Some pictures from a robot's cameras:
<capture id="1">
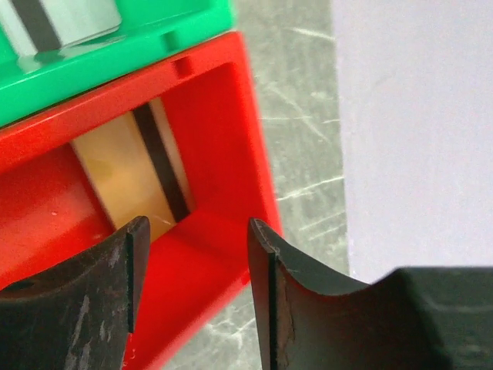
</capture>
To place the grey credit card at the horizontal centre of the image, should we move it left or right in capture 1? right
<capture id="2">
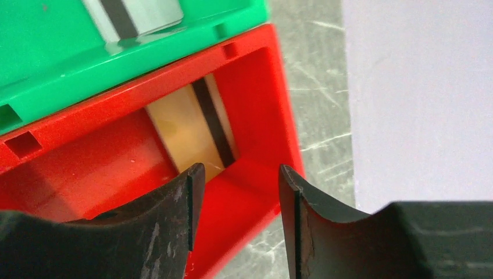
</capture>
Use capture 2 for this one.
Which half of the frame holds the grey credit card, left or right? left
